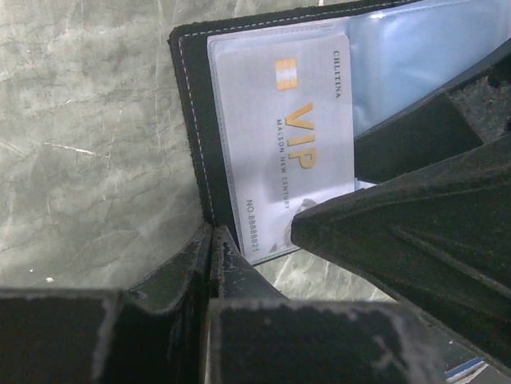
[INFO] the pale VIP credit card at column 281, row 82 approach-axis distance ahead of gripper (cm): 4
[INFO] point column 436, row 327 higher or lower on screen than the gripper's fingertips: lower
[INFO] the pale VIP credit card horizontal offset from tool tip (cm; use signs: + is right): 3
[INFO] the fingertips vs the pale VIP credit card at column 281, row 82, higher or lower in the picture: lower
